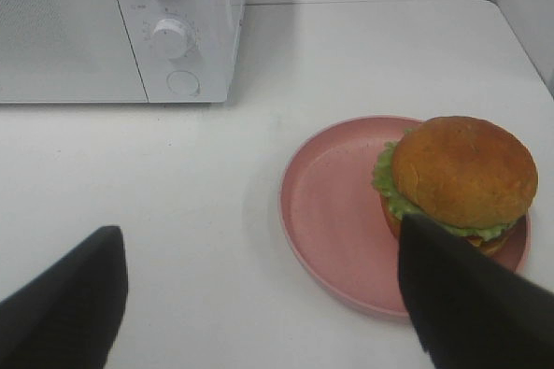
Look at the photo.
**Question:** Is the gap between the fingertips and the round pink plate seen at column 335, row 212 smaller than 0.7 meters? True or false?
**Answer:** True.

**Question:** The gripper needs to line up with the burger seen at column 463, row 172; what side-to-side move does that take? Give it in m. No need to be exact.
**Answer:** right 0.15

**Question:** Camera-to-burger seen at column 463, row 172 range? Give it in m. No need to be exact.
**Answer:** 0.33

